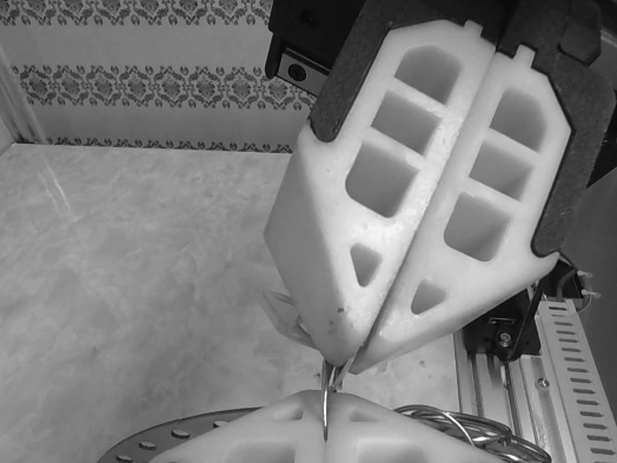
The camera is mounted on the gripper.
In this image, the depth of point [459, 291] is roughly 3.1 inches.
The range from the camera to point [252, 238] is 23.0 inches.
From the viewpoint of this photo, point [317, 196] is 3.1 inches away.
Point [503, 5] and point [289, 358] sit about 15.5 inches from each other.
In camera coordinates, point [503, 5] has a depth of 4.0 inches.
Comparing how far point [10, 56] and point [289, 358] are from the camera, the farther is point [10, 56].
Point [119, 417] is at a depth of 16.2 inches.
